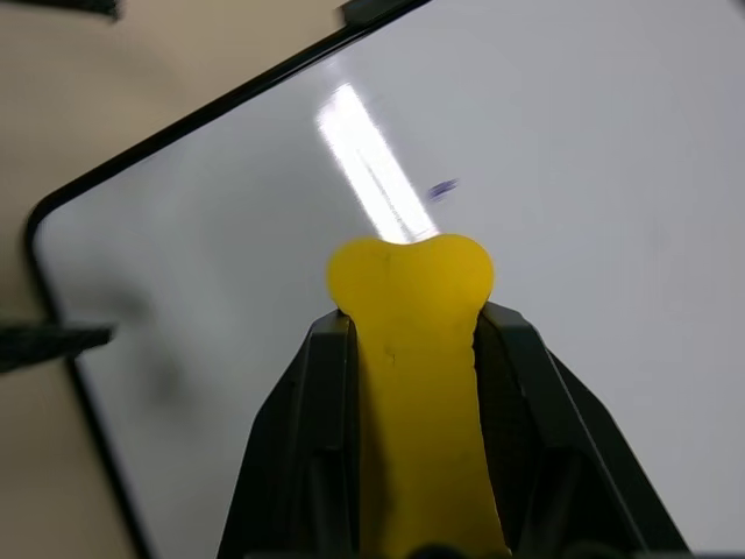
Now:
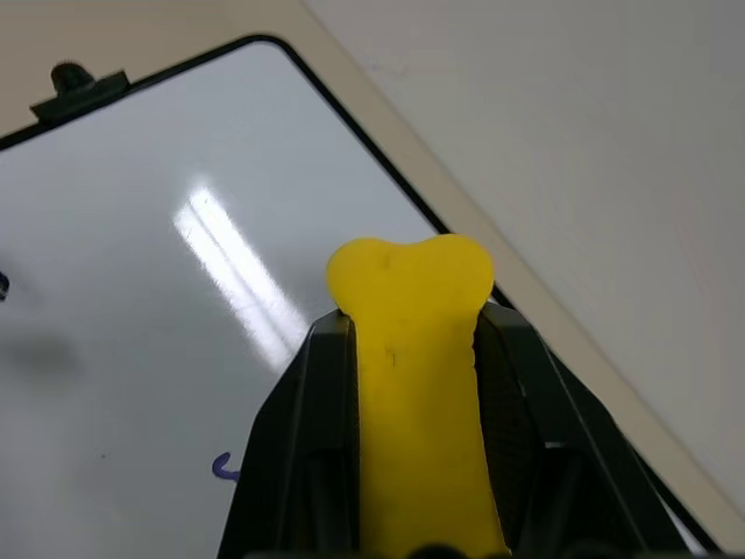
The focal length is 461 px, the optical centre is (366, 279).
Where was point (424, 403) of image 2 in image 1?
moved
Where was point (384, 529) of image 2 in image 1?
moved
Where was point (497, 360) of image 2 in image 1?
on the gripper
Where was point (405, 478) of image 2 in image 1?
moved
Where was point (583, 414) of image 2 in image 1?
on the gripper
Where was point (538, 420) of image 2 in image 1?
on the gripper
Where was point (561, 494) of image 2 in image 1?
on the gripper
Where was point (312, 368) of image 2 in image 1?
on the gripper
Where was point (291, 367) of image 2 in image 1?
on the gripper
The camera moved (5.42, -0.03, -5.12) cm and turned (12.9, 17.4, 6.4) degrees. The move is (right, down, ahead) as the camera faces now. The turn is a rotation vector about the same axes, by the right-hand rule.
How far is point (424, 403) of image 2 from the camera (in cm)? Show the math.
Match in image 1: it moved, so can't triangulate
Estimated depth ~ 8.6 cm
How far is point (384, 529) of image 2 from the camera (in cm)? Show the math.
Match in image 1: it moved, so can't triangulate
Estimated depth ~ 7.6 cm
